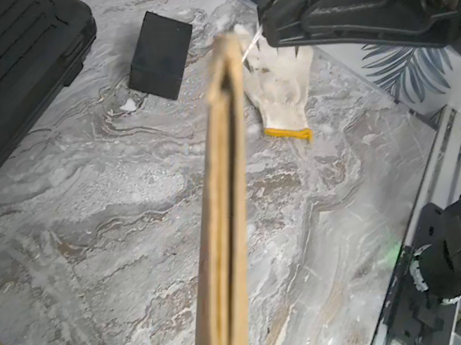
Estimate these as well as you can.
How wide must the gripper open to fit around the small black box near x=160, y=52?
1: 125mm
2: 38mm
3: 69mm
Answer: 3: 69mm
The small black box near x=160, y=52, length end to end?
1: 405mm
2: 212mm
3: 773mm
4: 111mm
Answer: 4: 111mm
